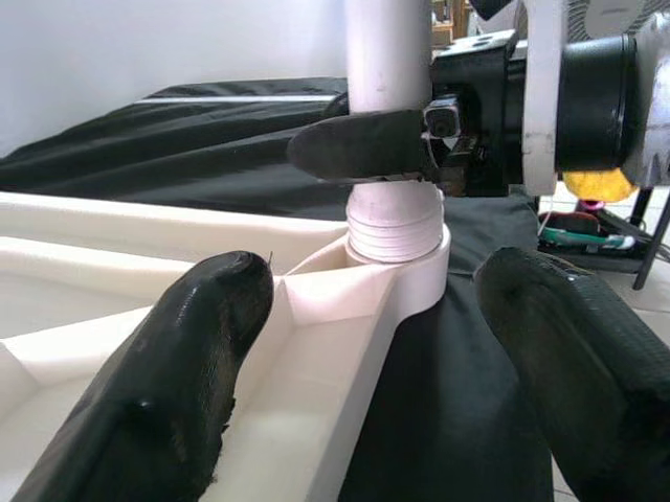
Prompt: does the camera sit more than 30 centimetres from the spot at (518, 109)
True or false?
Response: False

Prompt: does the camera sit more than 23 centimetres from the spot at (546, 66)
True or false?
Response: False

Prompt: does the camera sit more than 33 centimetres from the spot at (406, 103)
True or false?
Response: False

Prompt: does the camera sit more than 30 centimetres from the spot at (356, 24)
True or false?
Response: False

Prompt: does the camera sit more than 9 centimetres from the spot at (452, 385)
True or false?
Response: True

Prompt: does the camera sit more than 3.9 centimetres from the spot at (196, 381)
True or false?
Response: True

